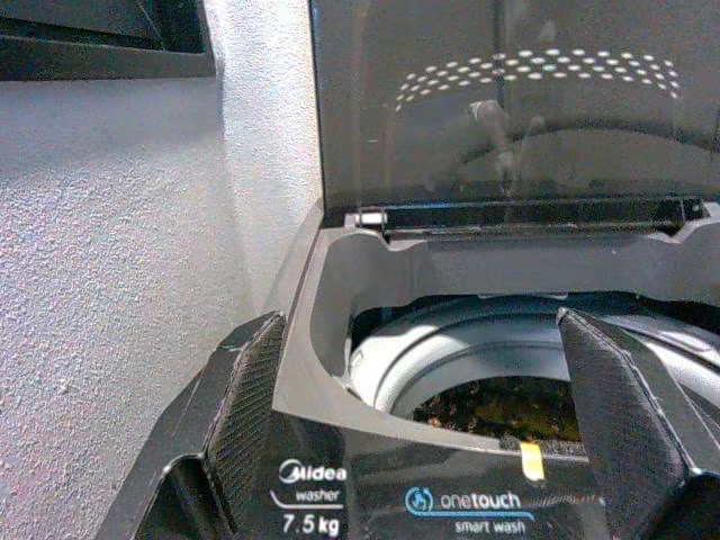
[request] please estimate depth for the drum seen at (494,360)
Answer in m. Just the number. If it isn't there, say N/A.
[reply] 0.579
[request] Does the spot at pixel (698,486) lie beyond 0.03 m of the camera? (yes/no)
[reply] yes
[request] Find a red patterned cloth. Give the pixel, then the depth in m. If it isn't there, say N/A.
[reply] N/A
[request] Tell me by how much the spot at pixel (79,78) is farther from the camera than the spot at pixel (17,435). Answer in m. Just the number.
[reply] 0.043
